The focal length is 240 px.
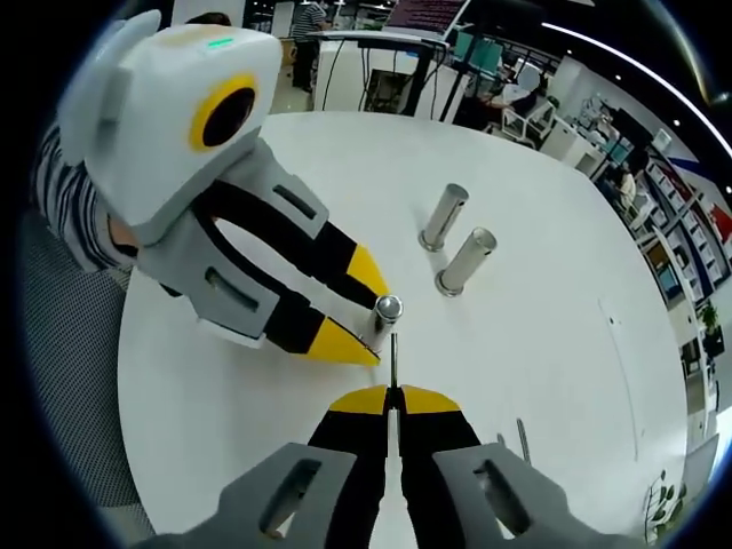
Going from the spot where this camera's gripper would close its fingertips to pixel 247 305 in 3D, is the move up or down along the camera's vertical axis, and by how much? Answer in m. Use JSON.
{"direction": "up", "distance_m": 0.051}

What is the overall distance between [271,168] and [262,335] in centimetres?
8.0

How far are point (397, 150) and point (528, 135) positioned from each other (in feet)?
10.62

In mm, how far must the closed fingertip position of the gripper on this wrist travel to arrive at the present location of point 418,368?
43

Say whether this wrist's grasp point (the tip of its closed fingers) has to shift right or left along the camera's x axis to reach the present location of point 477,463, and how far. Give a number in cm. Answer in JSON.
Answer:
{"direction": "right", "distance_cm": 2.2}

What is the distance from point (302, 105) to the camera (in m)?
2.02

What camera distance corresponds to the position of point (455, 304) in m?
0.20

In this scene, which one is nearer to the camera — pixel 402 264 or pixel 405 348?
pixel 405 348

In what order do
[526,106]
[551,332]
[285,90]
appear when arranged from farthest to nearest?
[285,90] → [526,106] → [551,332]

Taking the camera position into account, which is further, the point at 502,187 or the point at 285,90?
the point at 285,90

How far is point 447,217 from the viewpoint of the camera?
188 mm

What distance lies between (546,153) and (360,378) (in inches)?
137.86

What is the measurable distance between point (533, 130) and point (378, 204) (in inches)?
133.05

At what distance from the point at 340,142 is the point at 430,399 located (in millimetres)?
330

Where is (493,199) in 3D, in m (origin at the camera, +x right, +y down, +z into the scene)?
(0.157, -0.112, 0.298)

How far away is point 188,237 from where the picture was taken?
0.07 m

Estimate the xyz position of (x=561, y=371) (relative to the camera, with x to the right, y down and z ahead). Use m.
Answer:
(0.180, 0.091, 0.179)

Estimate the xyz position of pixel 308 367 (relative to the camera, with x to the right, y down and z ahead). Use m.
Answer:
(-0.048, 0.058, 0.148)

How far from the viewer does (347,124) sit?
33.8 cm

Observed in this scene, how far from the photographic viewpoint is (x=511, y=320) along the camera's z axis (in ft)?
0.65

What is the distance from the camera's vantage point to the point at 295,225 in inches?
4.31

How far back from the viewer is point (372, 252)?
0.679 ft

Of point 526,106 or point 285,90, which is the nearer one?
point 526,106

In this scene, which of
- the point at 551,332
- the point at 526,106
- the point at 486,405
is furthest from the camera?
the point at 526,106

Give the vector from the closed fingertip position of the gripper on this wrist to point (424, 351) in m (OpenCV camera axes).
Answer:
(0.028, -0.009, 0.044)

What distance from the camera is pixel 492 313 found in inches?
7.78

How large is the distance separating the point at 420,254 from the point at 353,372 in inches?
4.66
